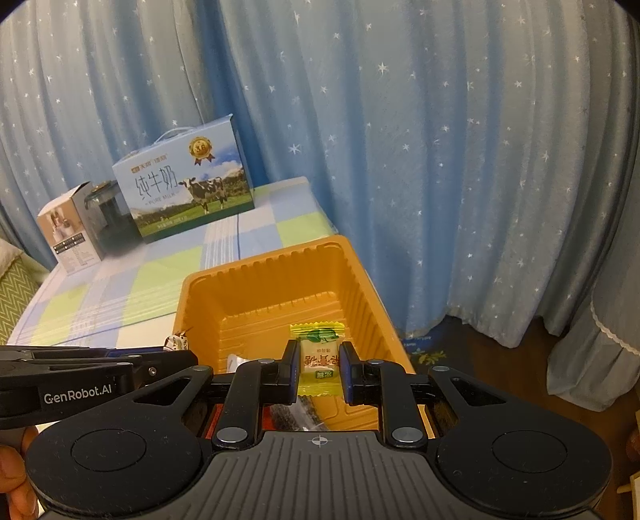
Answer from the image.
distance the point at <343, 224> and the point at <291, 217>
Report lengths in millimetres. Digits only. 323
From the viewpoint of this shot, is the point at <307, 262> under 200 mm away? No.
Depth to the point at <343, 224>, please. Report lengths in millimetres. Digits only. 871
